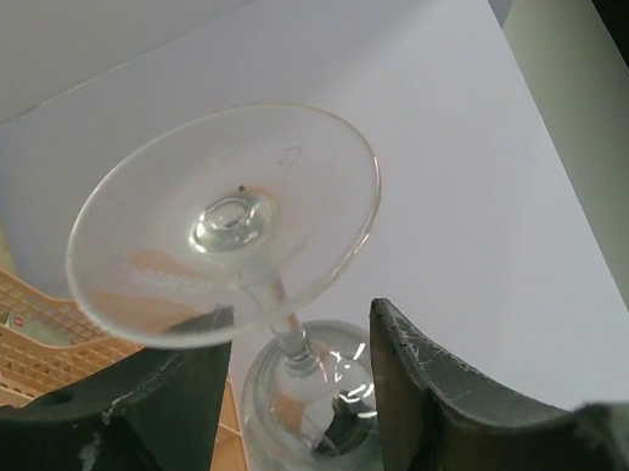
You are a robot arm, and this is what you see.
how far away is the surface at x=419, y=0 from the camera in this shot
80.2 centimeters
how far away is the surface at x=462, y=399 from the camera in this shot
7.3 centimeters
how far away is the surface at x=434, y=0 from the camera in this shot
79.9 centimeters
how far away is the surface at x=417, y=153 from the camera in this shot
79.3 centimeters
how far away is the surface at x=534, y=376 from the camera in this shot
75.8 centimeters
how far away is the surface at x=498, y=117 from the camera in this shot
78.3 centimeters
